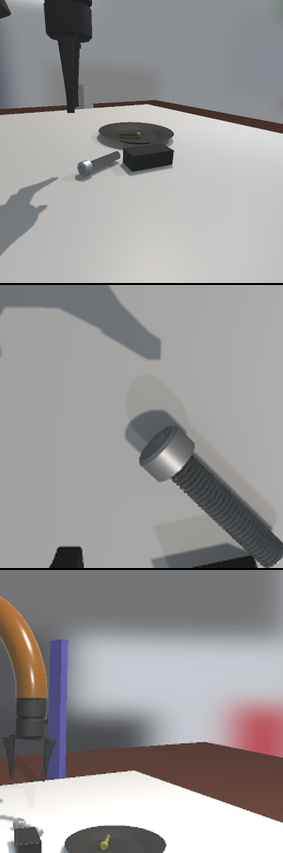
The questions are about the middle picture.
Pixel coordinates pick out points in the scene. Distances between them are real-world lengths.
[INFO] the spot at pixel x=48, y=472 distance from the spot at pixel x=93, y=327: 8 cm
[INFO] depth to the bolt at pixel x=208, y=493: 24 cm
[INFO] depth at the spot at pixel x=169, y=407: 24 cm
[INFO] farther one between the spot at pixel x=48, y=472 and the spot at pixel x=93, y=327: The spot at pixel x=48, y=472
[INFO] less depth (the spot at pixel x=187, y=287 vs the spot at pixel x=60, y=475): The spot at pixel x=187, y=287
